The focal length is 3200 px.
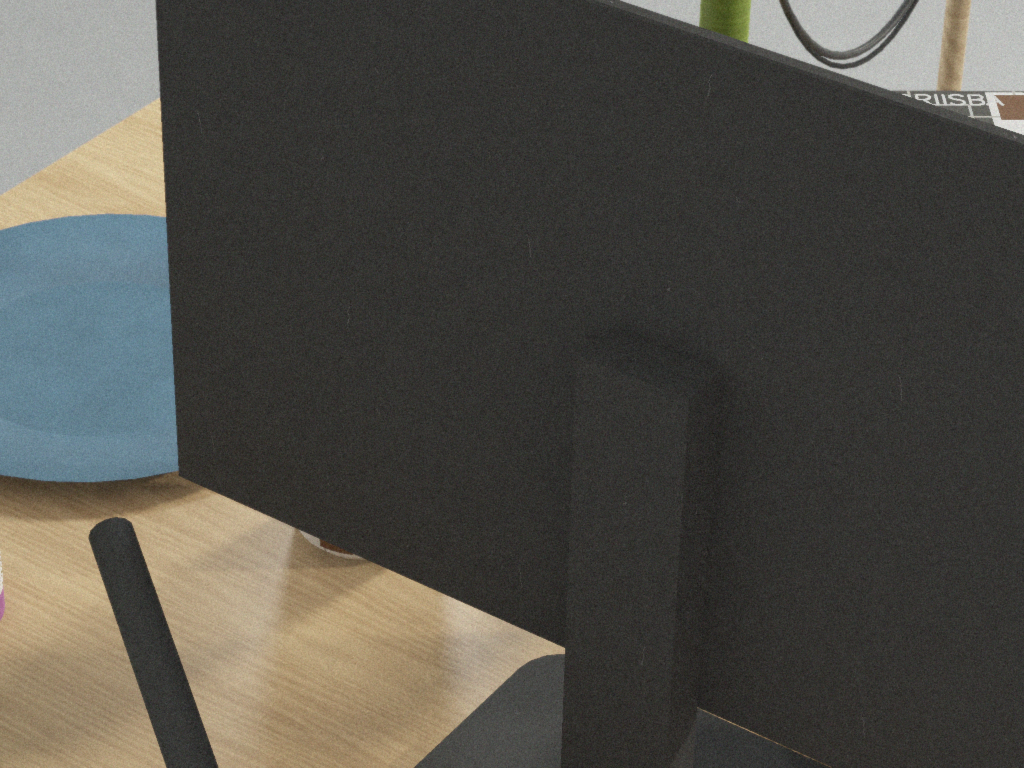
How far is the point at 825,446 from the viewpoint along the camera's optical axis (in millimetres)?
1313

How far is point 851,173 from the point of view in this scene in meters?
1.238

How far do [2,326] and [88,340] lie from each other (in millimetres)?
52

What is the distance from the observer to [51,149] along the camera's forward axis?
3401 mm

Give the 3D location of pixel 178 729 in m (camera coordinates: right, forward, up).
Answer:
(-0.146, 1.403, -0.152)

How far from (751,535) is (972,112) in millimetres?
228

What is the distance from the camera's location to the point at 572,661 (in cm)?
142.4

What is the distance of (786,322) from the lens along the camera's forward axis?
1.293m

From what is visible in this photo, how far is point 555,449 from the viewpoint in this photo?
55.30 inches

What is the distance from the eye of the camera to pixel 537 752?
1.533 m

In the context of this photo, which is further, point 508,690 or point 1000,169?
point 508,690

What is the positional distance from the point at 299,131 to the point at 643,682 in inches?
11.22

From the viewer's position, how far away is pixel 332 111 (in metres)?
1.384

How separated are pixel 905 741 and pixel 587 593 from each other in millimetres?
151

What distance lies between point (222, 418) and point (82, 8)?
2.208 metres

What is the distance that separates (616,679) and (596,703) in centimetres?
2.1

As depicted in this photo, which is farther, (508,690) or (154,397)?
(154,397)

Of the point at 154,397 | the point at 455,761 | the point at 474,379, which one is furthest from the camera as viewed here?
the point at 154,397

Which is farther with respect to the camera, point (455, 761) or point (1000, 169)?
point (455, 761)

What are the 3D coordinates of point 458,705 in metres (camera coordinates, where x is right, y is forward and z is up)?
(-0.026, 1.575, -0.158)

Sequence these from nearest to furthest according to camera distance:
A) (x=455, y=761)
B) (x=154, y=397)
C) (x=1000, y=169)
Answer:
1. (x=1000, y=169)
2. (x=455, y=761)
3. (x=154, y=397)

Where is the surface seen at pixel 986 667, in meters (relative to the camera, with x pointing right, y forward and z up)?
(0.196, 1.320, -0.117)

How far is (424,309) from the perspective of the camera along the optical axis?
141.0cm
